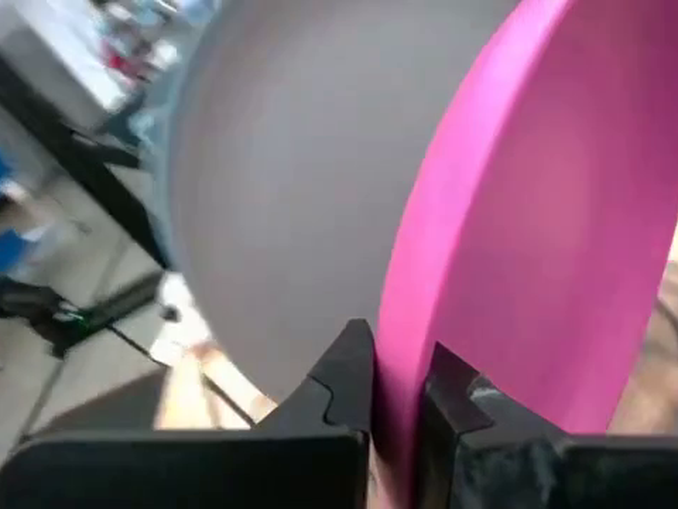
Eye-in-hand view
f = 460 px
Q: Any idea how far point (355, 125) is from the matte pale plate at (293, 184)?
A: 37 mm.
Q: Could you estimate how far the matte pale plate at (293, 184) is from the camera?
A: 191 mm.
Q: At what distance from the camera does point (534, 448) appear?
A: 42 mm.
Q: What distance separates point (239, 321) from the camera?
A: 192 mm.
Q: Point (393, 125) — depth?
A: 202 mm.
Q: In this picture, how far from the camera is point (352, 75)?
A: 191 mm.
